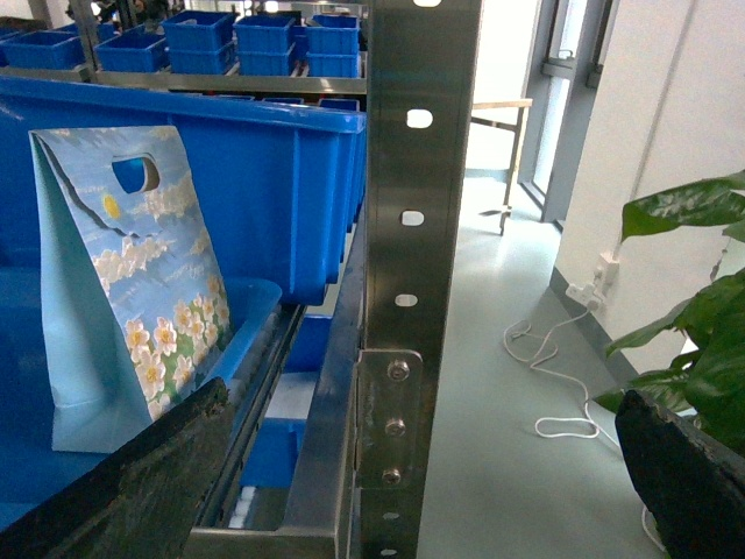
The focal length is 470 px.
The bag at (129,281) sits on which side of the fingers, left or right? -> Left!
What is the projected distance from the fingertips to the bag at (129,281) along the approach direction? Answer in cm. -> 11.7 cm ahead.
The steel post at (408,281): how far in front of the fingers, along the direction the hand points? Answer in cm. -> 15.9 cm along the approach axis.
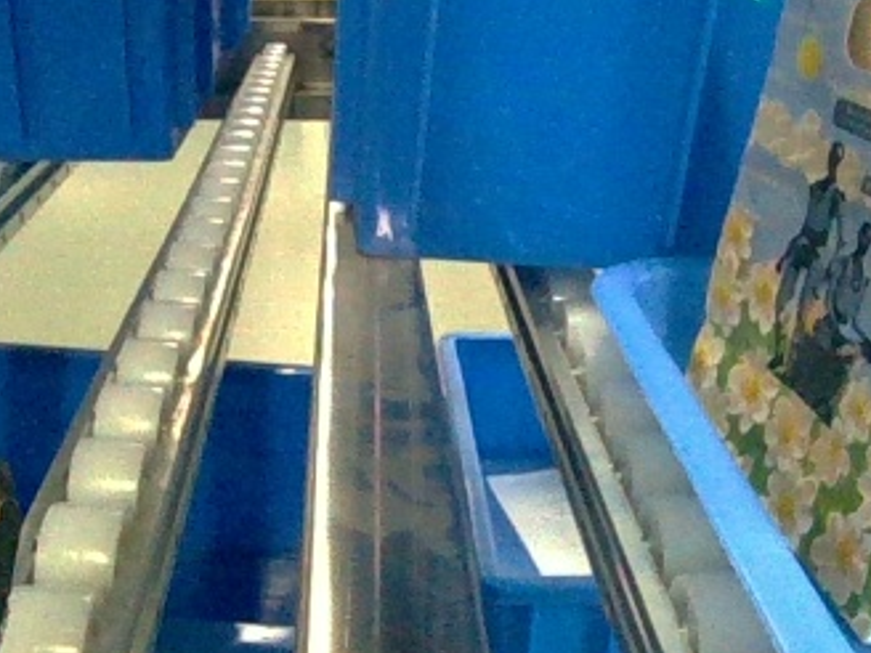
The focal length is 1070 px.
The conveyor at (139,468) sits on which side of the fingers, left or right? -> Left!
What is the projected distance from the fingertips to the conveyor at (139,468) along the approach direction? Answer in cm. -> 17.9 cm ahead.
